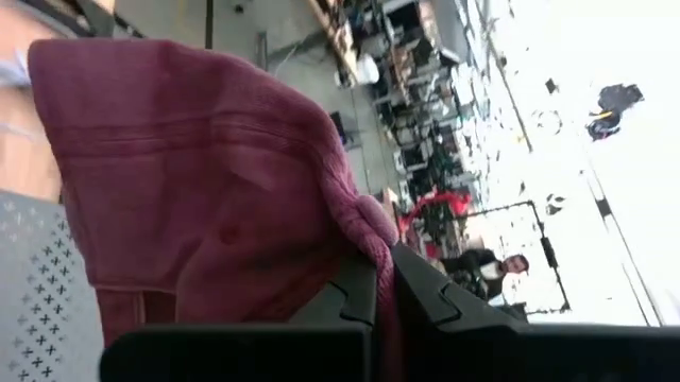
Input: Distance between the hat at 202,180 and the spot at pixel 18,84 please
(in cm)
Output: Around 47.9 cm
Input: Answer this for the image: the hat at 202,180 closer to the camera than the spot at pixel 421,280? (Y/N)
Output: N
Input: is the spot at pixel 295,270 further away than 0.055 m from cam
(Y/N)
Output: Y
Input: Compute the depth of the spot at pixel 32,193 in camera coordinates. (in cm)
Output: Around 41.3 cm
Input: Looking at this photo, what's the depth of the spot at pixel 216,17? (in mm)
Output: Around 2488 mm
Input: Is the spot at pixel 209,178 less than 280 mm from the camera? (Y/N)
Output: Y
